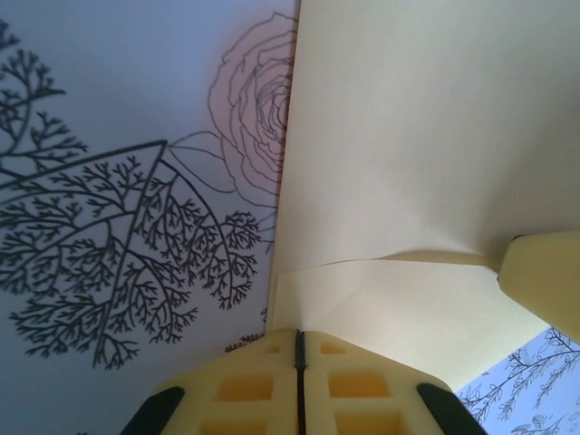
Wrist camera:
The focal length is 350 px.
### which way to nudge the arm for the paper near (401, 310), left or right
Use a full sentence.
With the gripper as reference, the paper near (401, 310) sits to the right.

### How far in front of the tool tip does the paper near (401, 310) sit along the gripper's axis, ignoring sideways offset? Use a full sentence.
The remaining forward travel before the fingers are even with the paper near (401, 310) is 0.7 inches.

